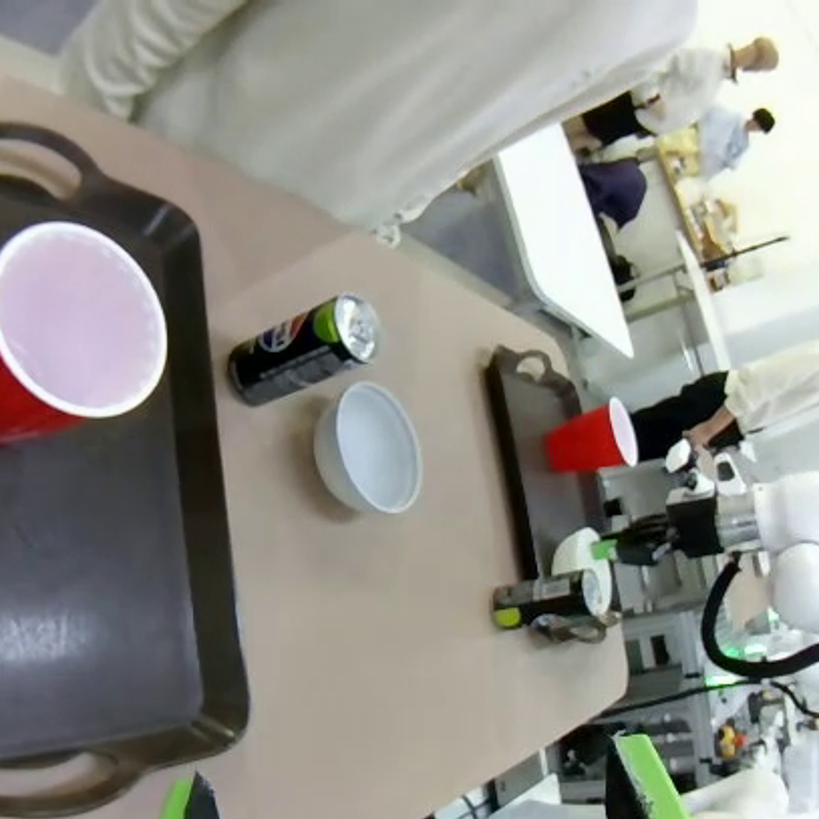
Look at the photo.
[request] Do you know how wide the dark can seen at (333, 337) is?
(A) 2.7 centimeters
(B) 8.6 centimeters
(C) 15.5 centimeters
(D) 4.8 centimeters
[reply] D
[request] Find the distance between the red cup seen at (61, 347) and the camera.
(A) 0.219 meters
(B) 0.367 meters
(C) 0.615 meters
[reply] B
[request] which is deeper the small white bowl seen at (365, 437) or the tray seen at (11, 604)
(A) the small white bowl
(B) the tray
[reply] A
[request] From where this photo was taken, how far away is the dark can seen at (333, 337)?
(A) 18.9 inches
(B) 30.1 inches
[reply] A
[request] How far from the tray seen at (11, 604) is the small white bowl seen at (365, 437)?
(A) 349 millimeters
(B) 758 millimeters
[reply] A
